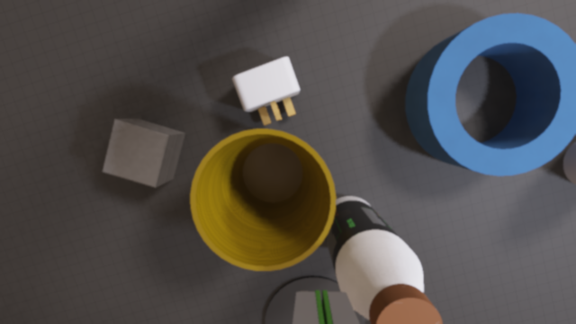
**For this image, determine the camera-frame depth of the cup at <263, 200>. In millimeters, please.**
298

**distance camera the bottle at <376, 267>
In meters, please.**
0.176

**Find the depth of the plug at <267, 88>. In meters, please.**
0.252

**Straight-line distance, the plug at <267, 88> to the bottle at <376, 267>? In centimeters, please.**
14.8

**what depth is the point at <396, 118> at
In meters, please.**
0.292

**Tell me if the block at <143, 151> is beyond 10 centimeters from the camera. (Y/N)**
Y

